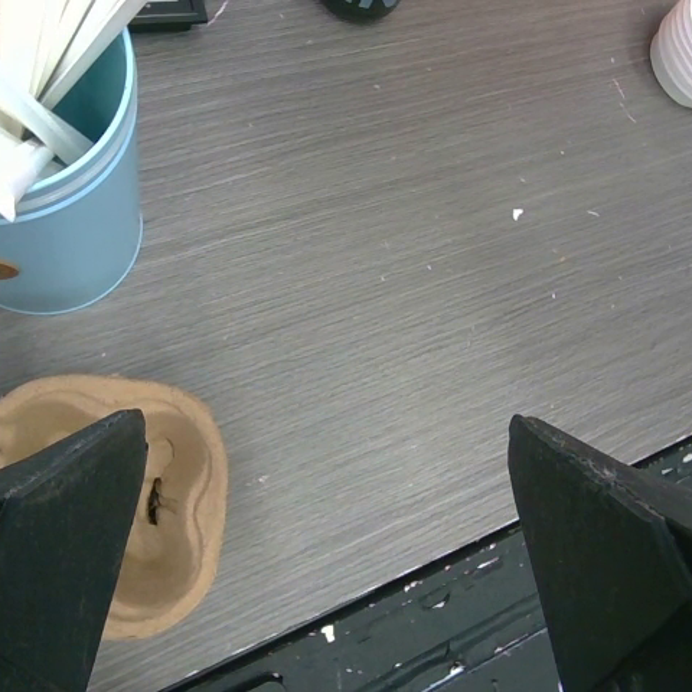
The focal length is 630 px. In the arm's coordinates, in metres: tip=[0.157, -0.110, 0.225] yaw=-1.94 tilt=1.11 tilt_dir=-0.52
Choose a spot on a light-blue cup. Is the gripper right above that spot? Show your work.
Light-blue cup: pixel (41, 263)
Going straight down, the gripper lands at: (222, 459)
Offset right in the picture: about -0.088 m
Offset up in the picture: about 0.076 m
Picture right, in the arm's axes = (cos(yaw), sin(yaw)) = (cos(-1.94), sin(-1.94)) = (-0.361, -0.933)
Picture up, in the arm's axes = (-sin(yaw), cos(yaw)) = (0.933, -0.361)
Move = offset right * picture right + offset up * picture up = -0.088 * (-0.361, -0.933) + 0.076 * (0.933, -0.361) = (0.103, 0.055) m
New position = tip + move = (0.157, -0.110) + (0.103, 0.055) = (0.260, -0.055) m
Distance to move = sqrt(0.103^2 + 0.055^2) = 0.117 m
Lined up (within 0.02 m)? 0.117 >= 0.02, so no
